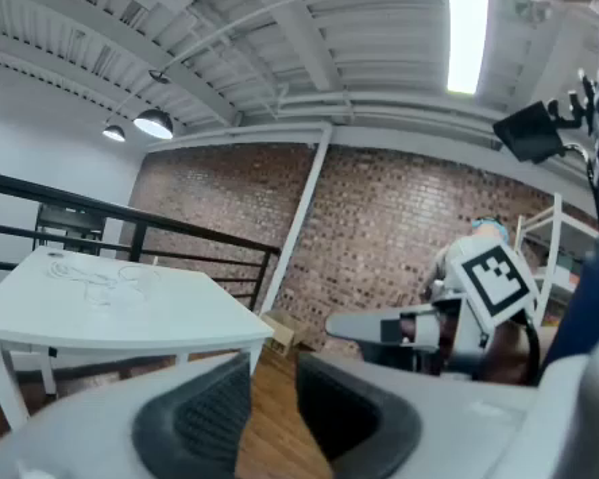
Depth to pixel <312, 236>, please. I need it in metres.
2.17 m
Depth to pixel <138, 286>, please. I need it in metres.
0.53 m
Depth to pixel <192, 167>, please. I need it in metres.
3.33 m
